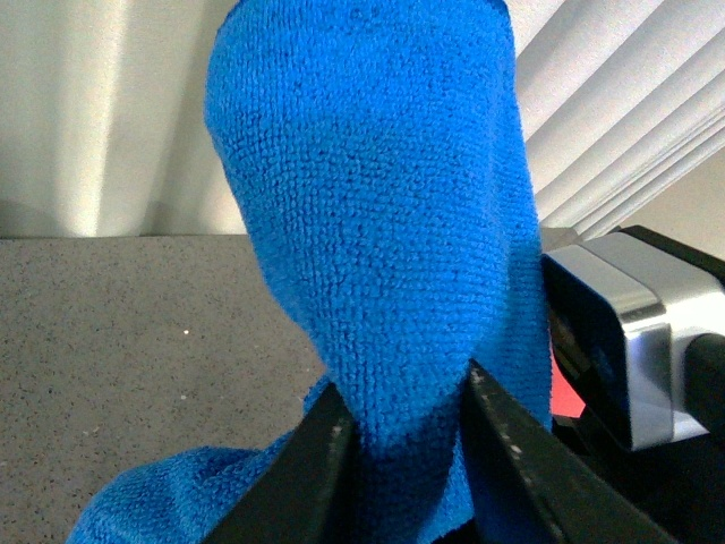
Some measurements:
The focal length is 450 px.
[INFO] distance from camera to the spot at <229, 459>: 11.6 centimeters
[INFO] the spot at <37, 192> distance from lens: 42.3 centimeters
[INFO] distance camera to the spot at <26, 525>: 29.5 centimeters
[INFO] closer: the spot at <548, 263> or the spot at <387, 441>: the spot at <387, 441>
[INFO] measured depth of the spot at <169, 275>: 47.0 centimeters
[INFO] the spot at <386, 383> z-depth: 7.9 centimeters
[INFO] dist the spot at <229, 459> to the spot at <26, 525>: 28.3 centimeters
